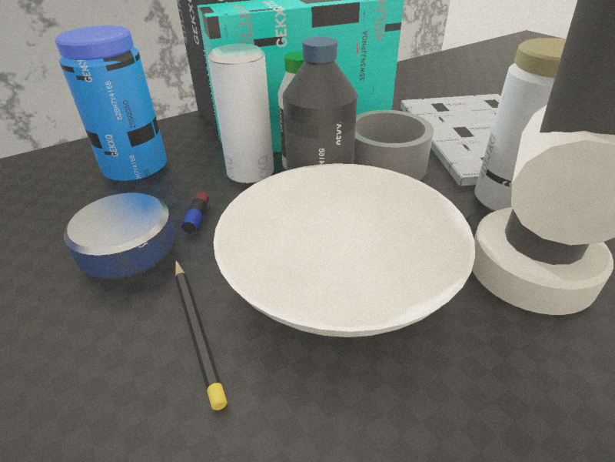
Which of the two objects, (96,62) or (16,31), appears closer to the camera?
(96,62)

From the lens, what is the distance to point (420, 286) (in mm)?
313

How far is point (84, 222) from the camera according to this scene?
1.140ft

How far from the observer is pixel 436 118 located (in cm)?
55.0

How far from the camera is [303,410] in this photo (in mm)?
252

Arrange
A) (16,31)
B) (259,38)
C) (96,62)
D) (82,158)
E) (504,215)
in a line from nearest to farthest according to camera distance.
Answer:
(504,215) < (96,62) < (259,38) < (82,158) < (16,31)

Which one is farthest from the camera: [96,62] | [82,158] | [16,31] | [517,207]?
[16,31]

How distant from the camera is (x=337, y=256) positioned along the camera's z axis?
0.354 metres

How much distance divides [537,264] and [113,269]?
32.4cm

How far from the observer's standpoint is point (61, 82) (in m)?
0.710

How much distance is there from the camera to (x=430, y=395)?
259 millimetres

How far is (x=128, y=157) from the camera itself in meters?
0.438

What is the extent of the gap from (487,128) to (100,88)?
447 millimetres

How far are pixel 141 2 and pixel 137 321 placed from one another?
63.4 cm

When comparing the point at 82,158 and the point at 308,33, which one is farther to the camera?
the point at 82,158

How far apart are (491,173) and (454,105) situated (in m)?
0.235

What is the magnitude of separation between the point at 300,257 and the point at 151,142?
0.732 feet

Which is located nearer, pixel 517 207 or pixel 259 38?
pixel 517 207

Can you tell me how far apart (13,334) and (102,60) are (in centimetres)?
24.7

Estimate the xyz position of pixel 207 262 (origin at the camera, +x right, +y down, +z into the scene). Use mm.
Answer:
(-86, 28, 357)

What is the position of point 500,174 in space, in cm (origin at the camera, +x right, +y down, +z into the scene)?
(17.6, -5.2, 37.7)

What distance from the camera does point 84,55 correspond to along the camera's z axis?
0.373m

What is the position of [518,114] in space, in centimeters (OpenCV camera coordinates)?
(17.5, -9.7, 34.1)
